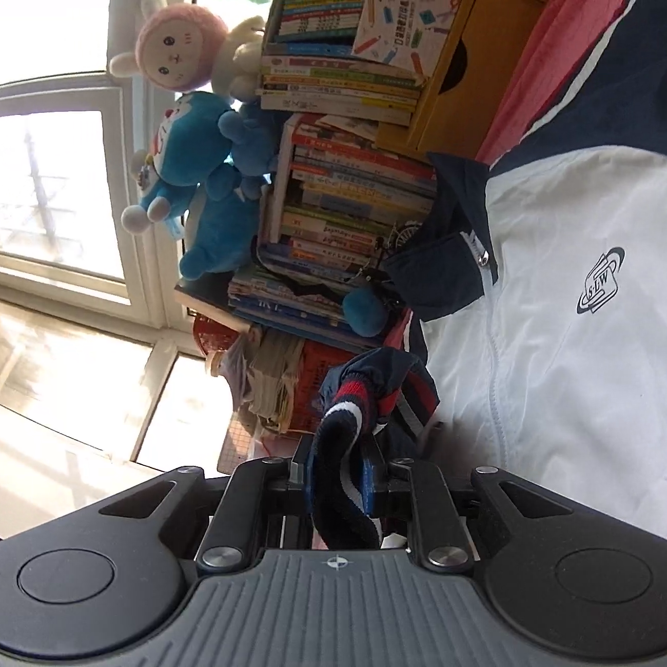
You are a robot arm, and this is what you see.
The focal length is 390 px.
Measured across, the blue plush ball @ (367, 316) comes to 6.3 cm.
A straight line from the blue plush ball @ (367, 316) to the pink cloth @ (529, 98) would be 39.1 cm long.
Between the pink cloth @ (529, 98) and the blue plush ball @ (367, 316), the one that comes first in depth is the pink cloth.
